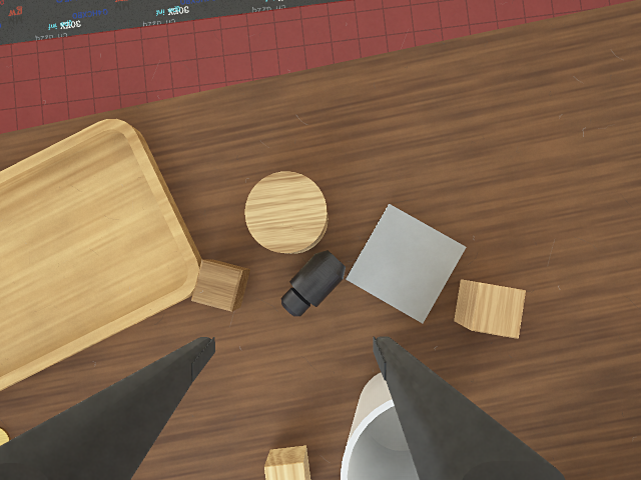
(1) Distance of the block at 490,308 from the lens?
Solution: 24.5 cm
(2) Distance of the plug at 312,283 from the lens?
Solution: 26.5 cm
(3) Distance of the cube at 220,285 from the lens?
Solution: 26.5 cm
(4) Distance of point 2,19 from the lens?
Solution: 96.8 cm
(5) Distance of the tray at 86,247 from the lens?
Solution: 29.4 cm
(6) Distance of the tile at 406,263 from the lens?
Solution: 28.1 cm
